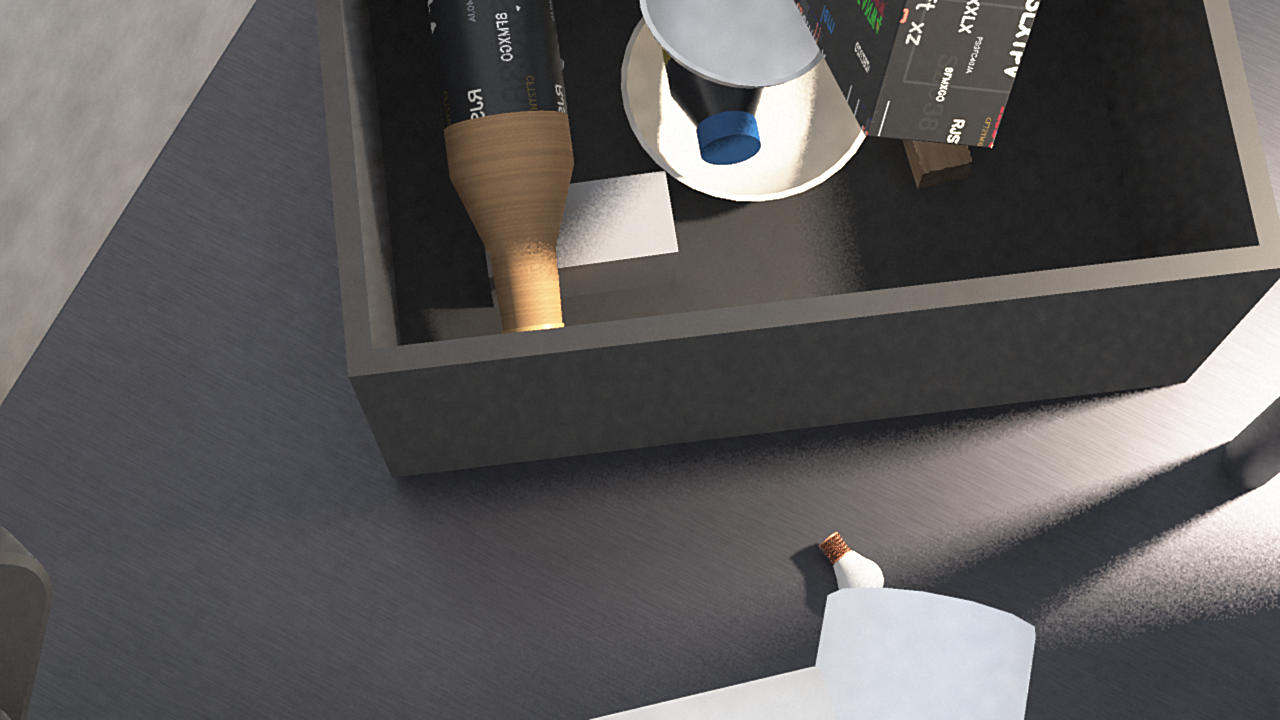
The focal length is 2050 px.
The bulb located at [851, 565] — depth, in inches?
38.7
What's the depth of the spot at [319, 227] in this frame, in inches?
41.5
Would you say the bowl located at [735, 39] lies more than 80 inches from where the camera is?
nope
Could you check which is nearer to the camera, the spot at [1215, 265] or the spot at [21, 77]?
spot at [1215, 265]
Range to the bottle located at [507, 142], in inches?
37.6
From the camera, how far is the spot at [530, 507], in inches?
39.8
